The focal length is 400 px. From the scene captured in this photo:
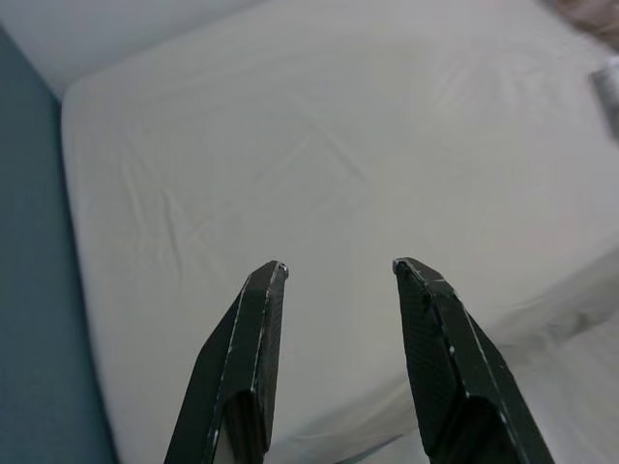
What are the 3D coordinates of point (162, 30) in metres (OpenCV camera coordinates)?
(-0.344, -0.461, 0.901)

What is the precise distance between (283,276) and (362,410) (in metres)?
0.376

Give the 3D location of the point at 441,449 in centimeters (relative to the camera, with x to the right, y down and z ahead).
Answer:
(2.5, 4.3, 7.6)

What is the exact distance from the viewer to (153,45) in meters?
0.910

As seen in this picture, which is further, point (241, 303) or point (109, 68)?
point (109, 68)

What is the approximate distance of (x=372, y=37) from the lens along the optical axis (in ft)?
2.602

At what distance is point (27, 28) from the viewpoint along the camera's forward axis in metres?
0.787

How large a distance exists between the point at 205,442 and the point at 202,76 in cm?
84.0

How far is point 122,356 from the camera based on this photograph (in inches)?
18.81

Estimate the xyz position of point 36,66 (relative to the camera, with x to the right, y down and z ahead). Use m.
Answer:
(-0.580, -0.345, 0.822)

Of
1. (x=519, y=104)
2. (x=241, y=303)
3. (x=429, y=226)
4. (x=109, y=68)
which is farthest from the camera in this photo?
(x=109, y=68)

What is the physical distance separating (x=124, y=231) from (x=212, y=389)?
1.918ft

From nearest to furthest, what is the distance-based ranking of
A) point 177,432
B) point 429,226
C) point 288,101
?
point 177,432, point 429,226, point 288,101

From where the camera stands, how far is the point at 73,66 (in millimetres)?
863

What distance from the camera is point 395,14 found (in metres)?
0.824

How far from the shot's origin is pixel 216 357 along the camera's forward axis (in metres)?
0.074

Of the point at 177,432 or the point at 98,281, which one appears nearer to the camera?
the point at 177,432

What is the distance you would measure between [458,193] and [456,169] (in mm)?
44

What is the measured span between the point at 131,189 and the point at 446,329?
654 mm

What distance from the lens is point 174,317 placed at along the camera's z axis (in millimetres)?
495

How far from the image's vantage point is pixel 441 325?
7.8cm

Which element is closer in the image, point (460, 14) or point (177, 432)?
point (177, 432)

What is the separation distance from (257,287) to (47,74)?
100.1 cm
